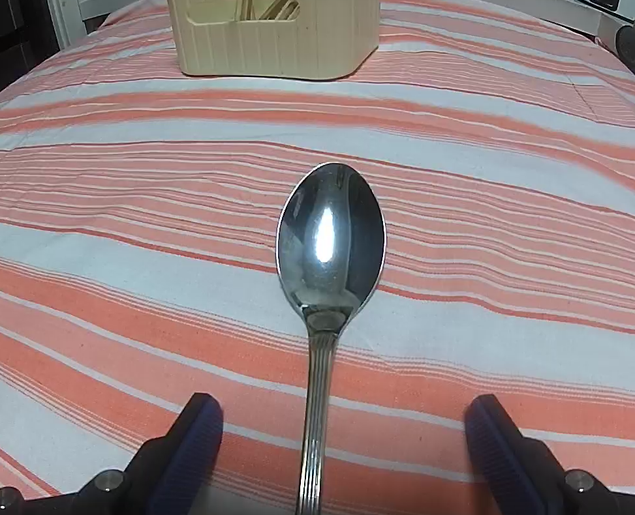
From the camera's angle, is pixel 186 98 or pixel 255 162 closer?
pixel 255 162

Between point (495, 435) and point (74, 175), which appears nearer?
point (495, 435)

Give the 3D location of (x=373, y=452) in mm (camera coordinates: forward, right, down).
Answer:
(104, 16, 56)

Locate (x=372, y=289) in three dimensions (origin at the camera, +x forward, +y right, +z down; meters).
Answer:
(0.139, 0.019, 0.011)

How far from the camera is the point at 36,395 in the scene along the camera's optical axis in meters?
0.118

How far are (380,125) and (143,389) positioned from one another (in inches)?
7.30

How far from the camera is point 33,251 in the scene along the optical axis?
0.565ft

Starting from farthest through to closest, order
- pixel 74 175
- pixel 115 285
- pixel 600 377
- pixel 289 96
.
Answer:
pixel 289 96, pixel 74 175, pixel 115 285, pixel 600 377

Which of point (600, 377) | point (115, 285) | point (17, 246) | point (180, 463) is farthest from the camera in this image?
point (17, 246)

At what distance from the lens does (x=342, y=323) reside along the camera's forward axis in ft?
0.430

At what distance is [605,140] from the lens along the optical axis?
0.214 metres

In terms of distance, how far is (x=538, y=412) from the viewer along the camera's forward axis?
0.350 ft

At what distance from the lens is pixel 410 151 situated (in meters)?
0.205

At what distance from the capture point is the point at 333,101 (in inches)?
9.92

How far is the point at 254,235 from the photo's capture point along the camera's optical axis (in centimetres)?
16.7

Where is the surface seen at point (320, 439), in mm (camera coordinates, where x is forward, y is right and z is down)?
(108, 1, 52)

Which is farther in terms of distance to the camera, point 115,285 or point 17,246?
point 17,246

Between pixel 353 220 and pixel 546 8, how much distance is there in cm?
59.9

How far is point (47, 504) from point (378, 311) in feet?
0.386

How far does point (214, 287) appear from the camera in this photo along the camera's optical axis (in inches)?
5.85

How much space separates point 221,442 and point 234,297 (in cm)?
5.4

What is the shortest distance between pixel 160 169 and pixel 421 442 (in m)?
0.188

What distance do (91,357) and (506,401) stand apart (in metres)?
0.145
